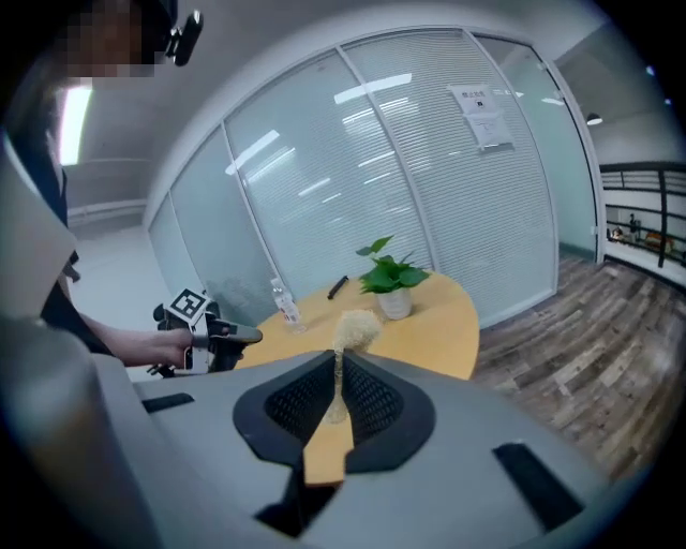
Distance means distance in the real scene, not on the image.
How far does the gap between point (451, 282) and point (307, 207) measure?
0.961 meters

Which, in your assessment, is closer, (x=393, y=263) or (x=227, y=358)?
(x=227, y=358)

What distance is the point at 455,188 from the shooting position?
81.1 cm

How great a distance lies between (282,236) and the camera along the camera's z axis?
3.782 feet

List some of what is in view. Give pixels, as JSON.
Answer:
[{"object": "scrubber", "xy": [356, 327]}]

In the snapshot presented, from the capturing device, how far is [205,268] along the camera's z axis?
56.63 inches

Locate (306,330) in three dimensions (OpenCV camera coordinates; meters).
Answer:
(-0.147, 0.229, 0.606)

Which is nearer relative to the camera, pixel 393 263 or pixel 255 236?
pixel 393 263

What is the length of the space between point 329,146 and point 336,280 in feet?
3.002

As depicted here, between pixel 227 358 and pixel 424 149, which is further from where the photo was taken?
pixel 424 149

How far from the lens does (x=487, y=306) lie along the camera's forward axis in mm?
960

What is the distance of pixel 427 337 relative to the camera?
33.6cm

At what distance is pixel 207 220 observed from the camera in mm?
1261

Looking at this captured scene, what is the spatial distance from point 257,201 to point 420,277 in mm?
1261

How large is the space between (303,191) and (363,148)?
482mm

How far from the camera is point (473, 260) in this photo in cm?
90.5

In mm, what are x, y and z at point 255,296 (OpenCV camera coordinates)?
(-812, 222, 1381)

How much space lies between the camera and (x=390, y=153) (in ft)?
2.761
